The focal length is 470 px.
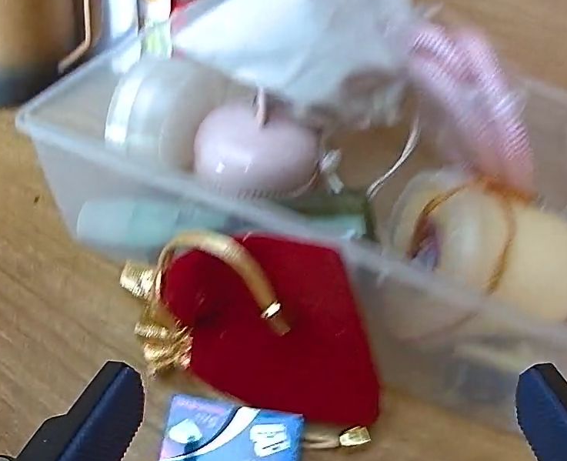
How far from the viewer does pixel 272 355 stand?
15.5 cm

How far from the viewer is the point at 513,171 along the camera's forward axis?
0.16 meters

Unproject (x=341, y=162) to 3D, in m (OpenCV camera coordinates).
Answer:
(0.028, -0.033, 0.228)

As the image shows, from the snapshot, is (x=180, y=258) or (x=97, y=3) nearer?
(x=180, y=258)

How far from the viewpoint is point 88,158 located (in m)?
0.15

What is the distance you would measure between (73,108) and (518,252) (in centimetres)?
18.8

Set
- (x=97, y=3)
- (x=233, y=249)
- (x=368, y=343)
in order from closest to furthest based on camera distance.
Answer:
1. (x=233, y=249)
2. (x=368, y=343)
3. (x=97, y=3)

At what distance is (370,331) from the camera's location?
0.15 m

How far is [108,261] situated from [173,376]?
0.224ft

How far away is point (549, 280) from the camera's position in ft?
0.50

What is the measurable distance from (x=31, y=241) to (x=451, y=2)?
313 millimetres

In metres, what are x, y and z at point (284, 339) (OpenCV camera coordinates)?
(0.000, 0.035, 0.151)

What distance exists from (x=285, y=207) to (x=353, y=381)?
6.7cm

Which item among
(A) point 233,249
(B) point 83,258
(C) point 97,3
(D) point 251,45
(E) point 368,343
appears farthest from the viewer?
(C) point 97,3

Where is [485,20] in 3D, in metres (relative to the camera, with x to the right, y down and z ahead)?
(0.143, -0.154, 0.300)

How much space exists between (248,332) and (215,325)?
0.039 feet

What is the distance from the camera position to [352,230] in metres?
0.17

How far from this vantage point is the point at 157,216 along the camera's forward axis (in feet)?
0.53

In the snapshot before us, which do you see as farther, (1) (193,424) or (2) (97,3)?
(2) (97,3)

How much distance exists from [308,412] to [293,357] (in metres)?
0.03

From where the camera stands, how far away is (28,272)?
20.5 centimetres

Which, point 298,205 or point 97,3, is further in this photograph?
point 97,3

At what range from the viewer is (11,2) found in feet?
0.78
